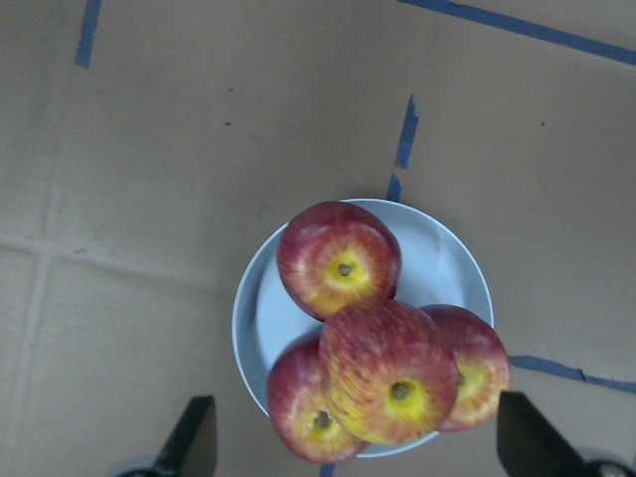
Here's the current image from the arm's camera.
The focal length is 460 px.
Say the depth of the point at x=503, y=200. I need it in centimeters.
~36.0 cm.
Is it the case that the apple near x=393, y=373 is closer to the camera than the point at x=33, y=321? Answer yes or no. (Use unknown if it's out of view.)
Yes.
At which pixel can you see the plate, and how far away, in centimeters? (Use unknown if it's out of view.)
x=437, y=260, 34.0 cm
